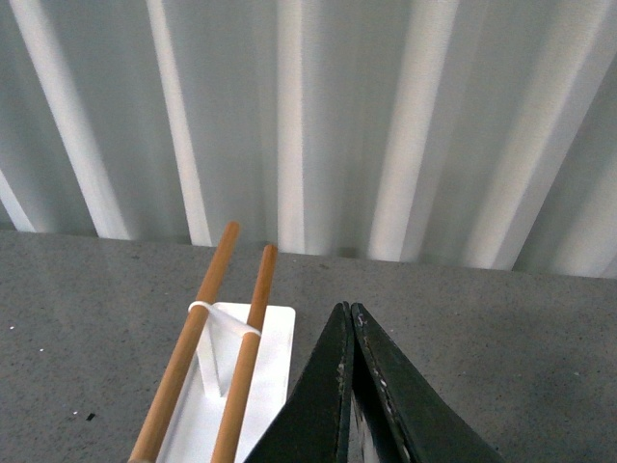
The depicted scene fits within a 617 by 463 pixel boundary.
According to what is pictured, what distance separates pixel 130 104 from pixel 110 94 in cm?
2.7

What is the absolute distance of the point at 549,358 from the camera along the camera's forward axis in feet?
1.462

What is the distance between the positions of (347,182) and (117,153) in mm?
325

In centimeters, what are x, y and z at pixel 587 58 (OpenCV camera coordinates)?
(29.4, -18.8, 40.0)

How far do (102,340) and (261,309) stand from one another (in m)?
0.233

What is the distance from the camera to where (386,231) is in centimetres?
56.9

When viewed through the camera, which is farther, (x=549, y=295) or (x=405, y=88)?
(x=549, y=295)

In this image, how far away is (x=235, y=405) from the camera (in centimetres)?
24.8

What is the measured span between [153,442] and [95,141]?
0.431 meters

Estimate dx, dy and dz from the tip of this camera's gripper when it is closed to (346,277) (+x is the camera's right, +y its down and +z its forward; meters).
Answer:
(0.047, 0.036, 0.453)

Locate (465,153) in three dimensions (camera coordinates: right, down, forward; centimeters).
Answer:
(20.9, -11.1, 50.9)

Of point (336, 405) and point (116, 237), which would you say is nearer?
point (336, 405)

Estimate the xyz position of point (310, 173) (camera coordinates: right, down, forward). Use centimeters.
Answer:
(0.4, -8.4, 50.7)

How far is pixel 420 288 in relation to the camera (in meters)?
0.540

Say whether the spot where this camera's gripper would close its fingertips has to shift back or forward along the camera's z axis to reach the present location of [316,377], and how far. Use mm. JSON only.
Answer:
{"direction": "back", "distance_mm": 31}

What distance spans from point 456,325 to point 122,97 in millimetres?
522

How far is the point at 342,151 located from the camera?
512 mm

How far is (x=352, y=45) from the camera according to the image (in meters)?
0.432

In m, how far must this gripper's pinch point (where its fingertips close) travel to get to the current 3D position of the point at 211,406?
0.321

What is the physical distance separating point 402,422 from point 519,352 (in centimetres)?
46.6

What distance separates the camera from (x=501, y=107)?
0.470m

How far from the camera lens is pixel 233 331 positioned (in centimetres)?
30.4

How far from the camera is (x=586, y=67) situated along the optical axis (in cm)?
40.8

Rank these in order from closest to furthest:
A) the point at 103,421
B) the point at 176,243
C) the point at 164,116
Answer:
the point at 103,421 → the point at 164,116 → the point at 176,243

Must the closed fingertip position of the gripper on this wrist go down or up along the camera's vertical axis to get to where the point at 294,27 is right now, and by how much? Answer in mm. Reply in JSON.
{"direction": "up", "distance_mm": 241}

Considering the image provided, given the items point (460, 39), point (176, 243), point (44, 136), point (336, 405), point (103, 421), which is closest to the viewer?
point (336, 405)

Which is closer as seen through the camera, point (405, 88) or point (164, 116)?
point (405, 88)
